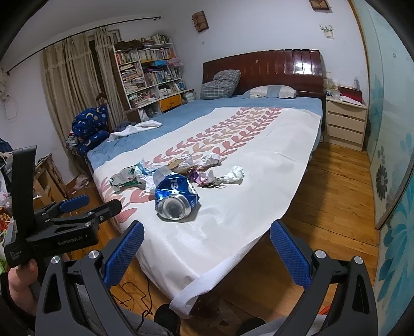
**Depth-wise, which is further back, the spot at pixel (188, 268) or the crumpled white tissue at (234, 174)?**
crumpled white tissue at (234, 174)

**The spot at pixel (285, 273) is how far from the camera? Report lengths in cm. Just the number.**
59.6

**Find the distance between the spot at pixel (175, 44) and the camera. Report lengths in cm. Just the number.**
223.8

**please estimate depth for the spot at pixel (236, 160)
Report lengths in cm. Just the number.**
53.6

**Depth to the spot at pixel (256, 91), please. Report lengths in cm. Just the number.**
162.6

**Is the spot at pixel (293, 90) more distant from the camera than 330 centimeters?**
No

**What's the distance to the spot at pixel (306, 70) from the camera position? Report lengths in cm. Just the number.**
126.3

